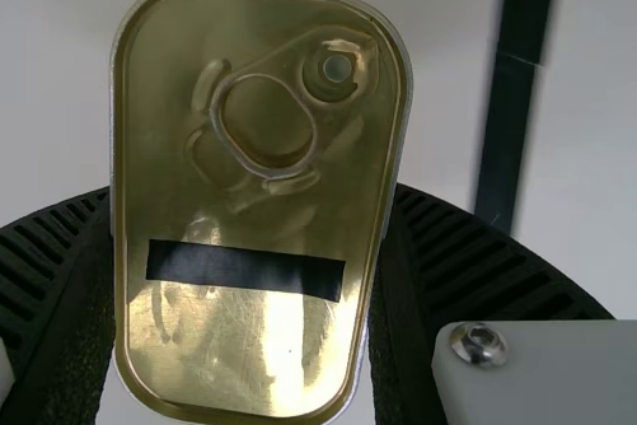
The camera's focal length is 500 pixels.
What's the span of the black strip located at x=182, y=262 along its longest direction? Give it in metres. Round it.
0.04m
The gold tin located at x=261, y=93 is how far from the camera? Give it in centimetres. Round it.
9cm
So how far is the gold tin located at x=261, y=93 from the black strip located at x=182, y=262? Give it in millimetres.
36mm
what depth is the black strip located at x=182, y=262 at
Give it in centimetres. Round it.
10cm
